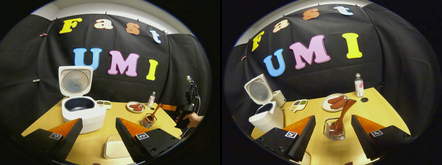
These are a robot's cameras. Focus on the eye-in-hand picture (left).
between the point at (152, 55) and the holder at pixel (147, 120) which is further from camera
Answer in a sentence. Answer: Of the point at (152, 55) and the holder at pixel (147, 120), the camera is farther from the point at (152, 55).
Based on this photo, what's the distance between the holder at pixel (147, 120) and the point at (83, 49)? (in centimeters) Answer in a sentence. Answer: Measured in 3D, the distance from the holder at pixel (147, 120) to the point at (83, 49) is 94.1 centimeters.
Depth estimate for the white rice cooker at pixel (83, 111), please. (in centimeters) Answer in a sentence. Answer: The camera is separated from the white rice cooker at pixel (83, 111) by 32.7 centimeters.
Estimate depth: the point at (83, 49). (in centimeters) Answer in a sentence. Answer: The distance from the camera to the point at (83, 49) is 70.3 centimeters.
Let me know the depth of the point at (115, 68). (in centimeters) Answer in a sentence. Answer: The distance between the lens and the point at (115, 68) is 80.2 centimeters.
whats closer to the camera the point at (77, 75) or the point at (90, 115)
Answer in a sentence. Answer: In this photo, of the point at (77, 75) and the point at (90, 115), the one closer to the camera is the point at (90, 115).
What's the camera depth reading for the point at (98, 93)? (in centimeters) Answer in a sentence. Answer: Seen from the camera, the point at (98, 93) lies at a depth of 84.0 centimeters.
